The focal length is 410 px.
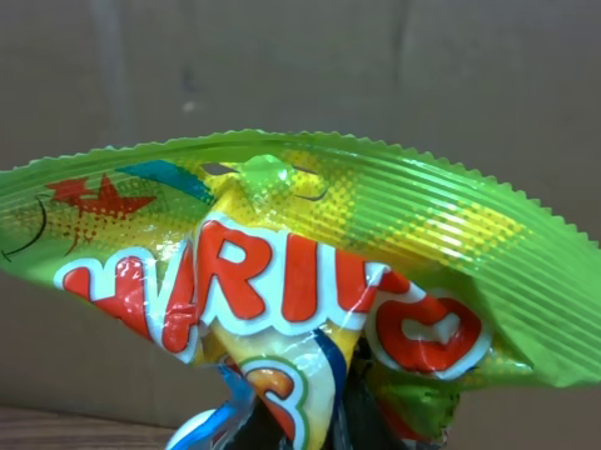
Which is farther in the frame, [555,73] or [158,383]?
[158,383]

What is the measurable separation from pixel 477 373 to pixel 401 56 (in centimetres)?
14.3

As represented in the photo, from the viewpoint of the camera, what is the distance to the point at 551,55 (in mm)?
168

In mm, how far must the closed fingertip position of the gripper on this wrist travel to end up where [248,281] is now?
35

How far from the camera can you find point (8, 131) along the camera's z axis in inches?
8.82

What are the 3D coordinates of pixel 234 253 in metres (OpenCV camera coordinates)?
(-0.012, 0.005, 0.075)

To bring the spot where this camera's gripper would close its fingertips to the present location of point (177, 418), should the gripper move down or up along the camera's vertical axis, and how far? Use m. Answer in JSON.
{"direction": "down", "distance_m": 0.104}

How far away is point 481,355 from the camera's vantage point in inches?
3.12

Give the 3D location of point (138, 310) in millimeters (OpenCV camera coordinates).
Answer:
(-31, 17, 79)

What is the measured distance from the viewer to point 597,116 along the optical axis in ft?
0.57

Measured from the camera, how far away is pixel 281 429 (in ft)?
0.21

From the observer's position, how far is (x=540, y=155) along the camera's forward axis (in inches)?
7.27

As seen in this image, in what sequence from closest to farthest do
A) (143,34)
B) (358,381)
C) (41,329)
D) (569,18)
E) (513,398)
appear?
1. (358,381)
2. (569,18)
3. (143,34)
4. (513,398)
5. (41,329)

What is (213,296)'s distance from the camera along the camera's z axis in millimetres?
73

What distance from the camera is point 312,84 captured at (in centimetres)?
18.9

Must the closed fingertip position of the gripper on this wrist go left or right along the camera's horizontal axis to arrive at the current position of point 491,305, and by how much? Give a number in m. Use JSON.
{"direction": "right", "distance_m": 0.034}

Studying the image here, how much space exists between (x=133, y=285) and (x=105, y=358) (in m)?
0.24

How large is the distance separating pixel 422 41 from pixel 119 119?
15.3 cm

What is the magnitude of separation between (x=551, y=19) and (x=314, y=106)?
0.11m

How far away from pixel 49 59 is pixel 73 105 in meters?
0.02

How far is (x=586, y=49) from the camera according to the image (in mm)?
165

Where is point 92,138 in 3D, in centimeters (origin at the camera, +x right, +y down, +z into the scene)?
(-11.0, -4.6, 21.8)

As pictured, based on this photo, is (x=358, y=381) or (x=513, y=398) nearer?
(x=358, y=381)

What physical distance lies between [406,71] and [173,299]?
0.488 feet

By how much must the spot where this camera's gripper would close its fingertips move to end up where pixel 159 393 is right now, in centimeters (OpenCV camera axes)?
(-10.2, 8.4, 19.4)

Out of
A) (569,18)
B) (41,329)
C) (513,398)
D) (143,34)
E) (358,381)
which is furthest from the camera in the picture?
(41,329)

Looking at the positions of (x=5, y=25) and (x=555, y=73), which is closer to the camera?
(x=555, y=73)
